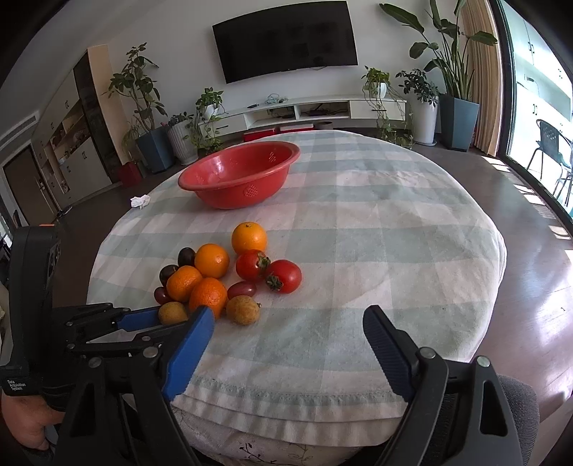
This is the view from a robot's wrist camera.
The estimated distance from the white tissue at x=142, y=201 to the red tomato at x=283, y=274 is 40.4 centimetres.
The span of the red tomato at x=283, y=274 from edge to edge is 3.1 centimetres.
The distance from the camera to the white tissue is 40.1 centimetres.
